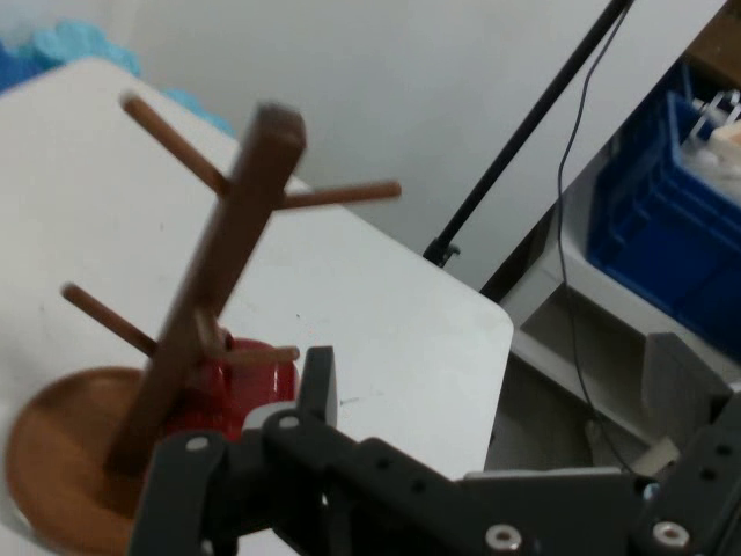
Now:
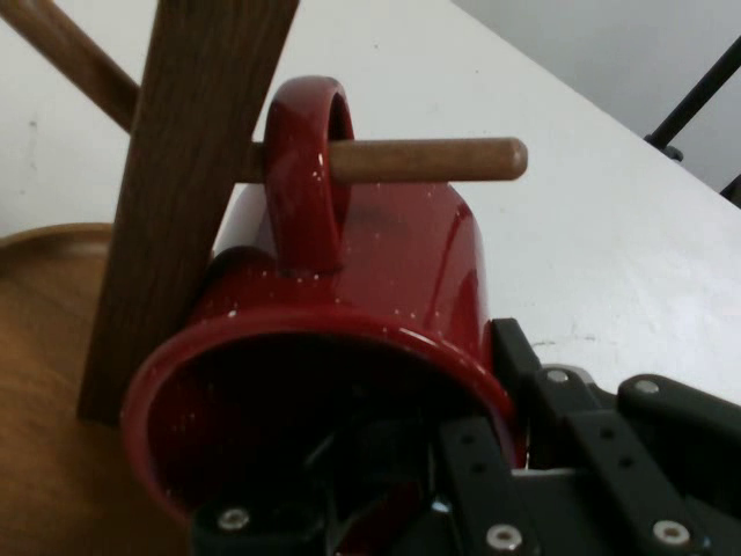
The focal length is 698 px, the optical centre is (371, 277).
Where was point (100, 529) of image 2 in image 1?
[123, 522]
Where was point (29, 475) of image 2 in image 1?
[87, 500]
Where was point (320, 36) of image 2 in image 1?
[203, 214]
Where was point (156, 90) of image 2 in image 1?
[166, 348]
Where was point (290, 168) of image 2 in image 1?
[213, 366]
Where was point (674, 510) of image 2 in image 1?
on the gripper
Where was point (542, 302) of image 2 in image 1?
[351, 376]
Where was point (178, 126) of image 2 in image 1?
[173, 357]
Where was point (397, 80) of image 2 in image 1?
hidden
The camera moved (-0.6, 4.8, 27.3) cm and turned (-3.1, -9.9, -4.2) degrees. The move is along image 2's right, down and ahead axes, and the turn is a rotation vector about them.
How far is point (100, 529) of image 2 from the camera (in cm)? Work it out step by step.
In image 1: (123, 522)
Lens distortion: small
Corrected for the turn = (123, 522) rotated by (3.1, 9.9, 4.2) degrees = (240, 457)
Disparity in x = 240 − 100 = 140 px
Pixels from centre = 240 − 371 = -131 px
Depth = (focal length × move right − pixels from centre × move ahead) ÷ disparity = (698 × (-0.6) − (-131) × 27.3) ÷ 140 = (-418.8 − (-3576.3)) ÷ 140 = 3157.5 ÷ 140 = 22.6 cm
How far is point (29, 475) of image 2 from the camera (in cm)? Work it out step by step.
In image 1: (87, 500)
Lens distortion: small
Corrected for the turn = (87, 500) rotated by (3.1, 9.9, 4.2) degrees = (210, 433)
Disparity in x = 210 − 29 = 181 px
Pixels from centre = 210 − 371 = -161 px
Depth = (focal length × move right − pixels from centre × move ahead) ÷ disparity = (698 × (-0.6) − (-161) × 27.3) ÷ 181 = (-418.8 − (-4395.3)) ÷ 181 = 3976.5 ÷ 181 = 22.0 cm
